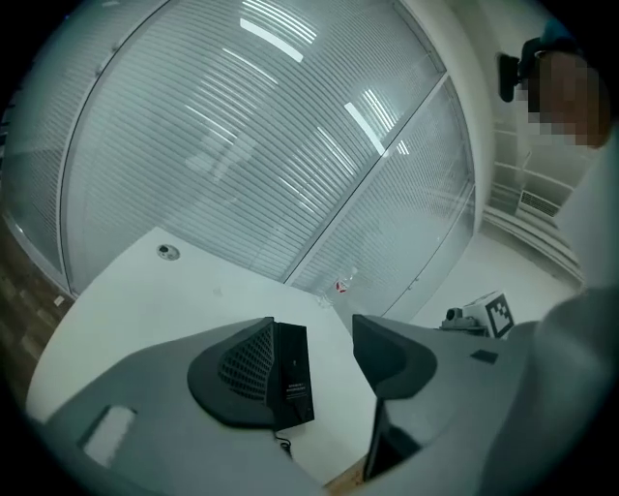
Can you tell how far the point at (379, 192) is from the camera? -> Roughly 63.0 centimetres
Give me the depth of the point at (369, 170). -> Roughly 51.9 centimetres
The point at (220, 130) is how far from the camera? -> Roughly 32.4 centimetres
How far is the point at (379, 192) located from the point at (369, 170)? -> Roughly 15.0 centimetres
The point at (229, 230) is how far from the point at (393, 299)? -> Roughly 137.5 centimetres
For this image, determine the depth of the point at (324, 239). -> Roughly 58.6 centimetres
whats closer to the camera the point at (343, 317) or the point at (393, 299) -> The point at (343, 317)
